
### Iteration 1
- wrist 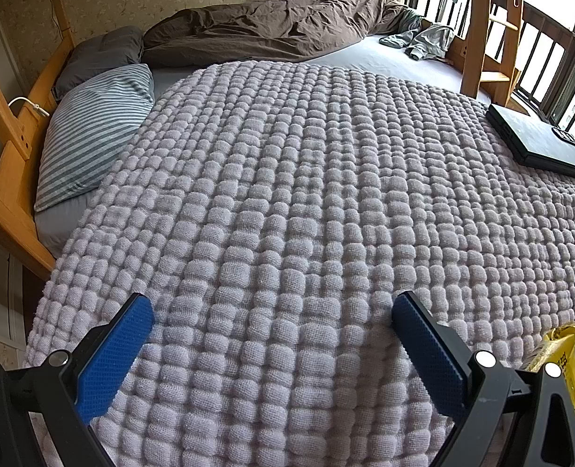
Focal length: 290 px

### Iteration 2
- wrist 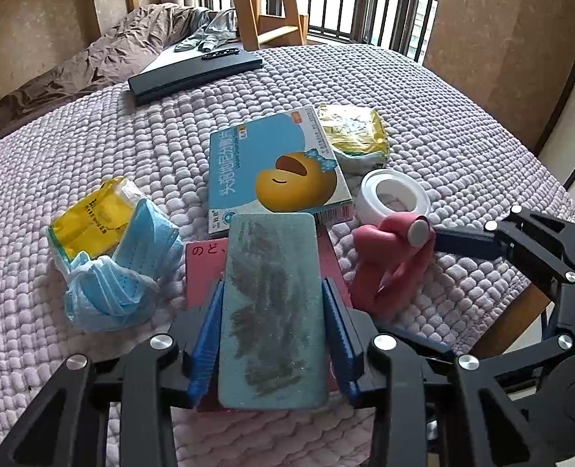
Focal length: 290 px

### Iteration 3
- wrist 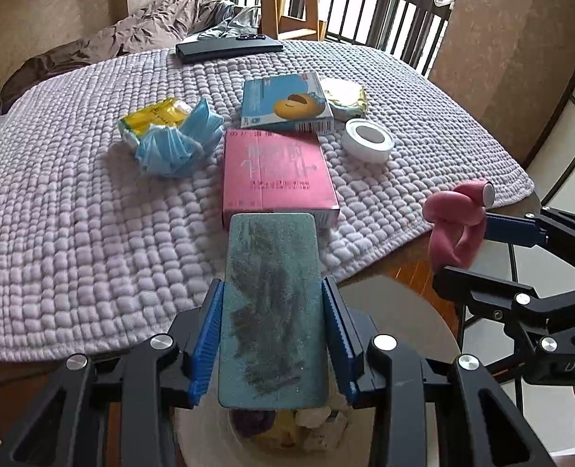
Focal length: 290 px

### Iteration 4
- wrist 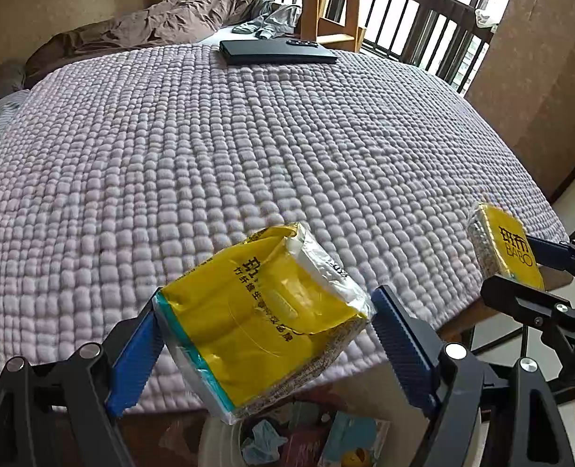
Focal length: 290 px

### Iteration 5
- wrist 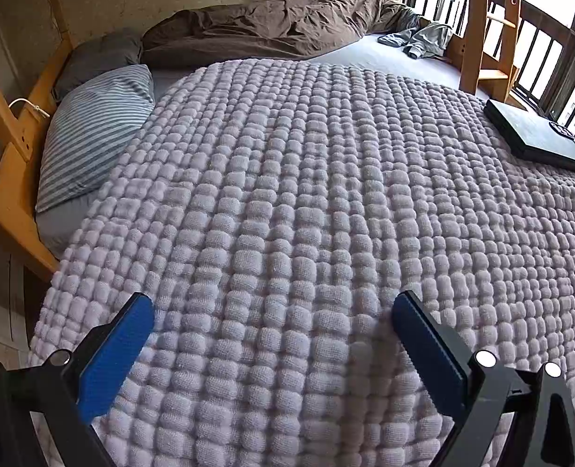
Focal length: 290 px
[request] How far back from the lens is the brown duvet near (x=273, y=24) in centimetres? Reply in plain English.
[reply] Its depth is about 119.9 centimeters.
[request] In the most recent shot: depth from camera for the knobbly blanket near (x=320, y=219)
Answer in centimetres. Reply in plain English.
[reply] Depth: 13.3 centimeters.
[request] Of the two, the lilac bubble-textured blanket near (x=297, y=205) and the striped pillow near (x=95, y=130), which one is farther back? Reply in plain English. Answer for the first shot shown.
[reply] The striped pillow is more distant.
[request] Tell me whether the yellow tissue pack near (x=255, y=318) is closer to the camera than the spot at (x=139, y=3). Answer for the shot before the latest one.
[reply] yes
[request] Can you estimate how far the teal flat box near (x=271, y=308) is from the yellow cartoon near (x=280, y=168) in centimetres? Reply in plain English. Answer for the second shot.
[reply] Around 8.5 centimeters.
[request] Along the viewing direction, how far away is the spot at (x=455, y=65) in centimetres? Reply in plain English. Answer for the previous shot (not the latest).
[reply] Looks like 130.6 centimeters.
